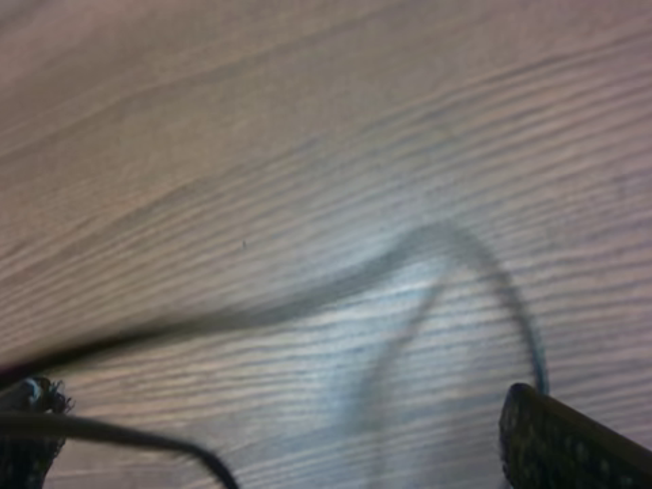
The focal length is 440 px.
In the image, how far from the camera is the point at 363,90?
0.321 meters

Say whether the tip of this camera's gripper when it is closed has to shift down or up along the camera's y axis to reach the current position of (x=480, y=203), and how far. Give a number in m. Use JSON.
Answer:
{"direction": "up", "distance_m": 0.060}

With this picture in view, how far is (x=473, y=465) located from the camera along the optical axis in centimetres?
25.3

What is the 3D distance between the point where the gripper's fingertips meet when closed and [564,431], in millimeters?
51

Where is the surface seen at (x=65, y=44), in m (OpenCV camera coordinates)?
(-0.251, -0.194, 0.402)

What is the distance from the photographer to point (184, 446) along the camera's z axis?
28.9 centimetres

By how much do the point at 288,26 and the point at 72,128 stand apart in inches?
8.30

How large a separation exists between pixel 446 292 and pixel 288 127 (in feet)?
0.534

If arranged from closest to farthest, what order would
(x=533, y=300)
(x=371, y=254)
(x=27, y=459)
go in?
(x=27, y=459) → (x=533, y=300) → (x=371, y=254)

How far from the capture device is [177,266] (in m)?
0.321

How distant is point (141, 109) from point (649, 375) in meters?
0.393

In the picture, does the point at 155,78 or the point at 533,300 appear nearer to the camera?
the point at 533,300

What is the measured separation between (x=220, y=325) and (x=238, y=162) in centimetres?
12.2

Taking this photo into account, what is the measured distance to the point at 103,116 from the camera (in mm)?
370

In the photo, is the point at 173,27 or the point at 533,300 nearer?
the point at 533,300

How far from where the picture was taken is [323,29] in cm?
34.0

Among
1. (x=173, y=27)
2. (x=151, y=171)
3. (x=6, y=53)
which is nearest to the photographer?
(x=151, y=171)

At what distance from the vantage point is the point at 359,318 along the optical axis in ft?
0.933

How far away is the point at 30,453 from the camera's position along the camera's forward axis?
77 millimetres

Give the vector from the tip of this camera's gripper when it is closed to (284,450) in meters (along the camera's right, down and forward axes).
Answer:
(-0.018, 0.095, 0.181)

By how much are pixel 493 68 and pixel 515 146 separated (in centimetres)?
5.8

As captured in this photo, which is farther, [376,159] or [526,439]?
[376,159]

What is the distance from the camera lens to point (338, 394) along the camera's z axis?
0.276 meters

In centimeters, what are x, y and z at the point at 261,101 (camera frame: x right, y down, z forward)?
(-5.0, -11.1, 33.8)

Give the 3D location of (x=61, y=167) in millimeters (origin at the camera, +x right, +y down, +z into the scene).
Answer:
(-233, -68, 368)

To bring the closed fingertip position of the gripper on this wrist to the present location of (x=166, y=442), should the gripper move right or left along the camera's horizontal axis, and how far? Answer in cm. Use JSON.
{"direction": "left", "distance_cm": 10.1}

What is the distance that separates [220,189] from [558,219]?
22.6 centimetres
